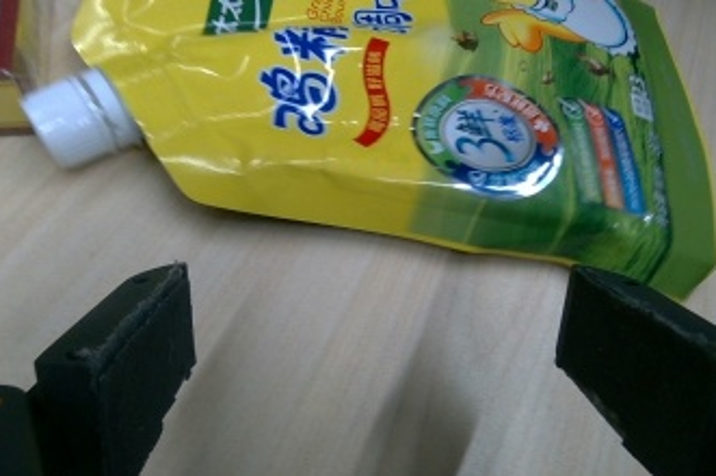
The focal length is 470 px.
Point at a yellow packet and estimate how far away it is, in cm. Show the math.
Pixel: (463, 124)
Endpoints: (73, 34), (704, 157)
Apparent size = sqrt((704 - 73)**2 + (157 - 34)**2) = 643 px
True size ~ 19.4 cm
Distance from the camera = focal length * true size / apparent size = 470 * 19.4 / 643 = 14.2 cm
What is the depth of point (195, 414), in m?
0.108
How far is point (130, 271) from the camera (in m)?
0.120
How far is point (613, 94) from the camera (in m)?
0.143
